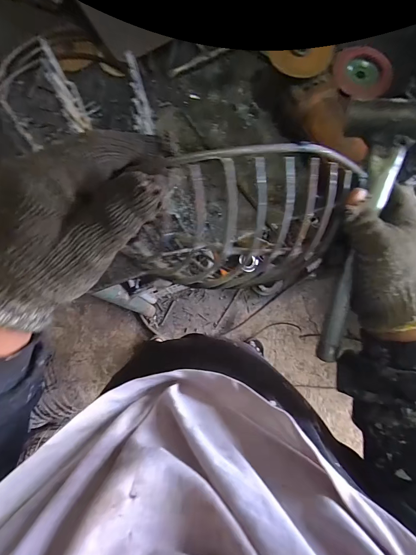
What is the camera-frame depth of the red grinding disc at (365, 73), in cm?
48.4
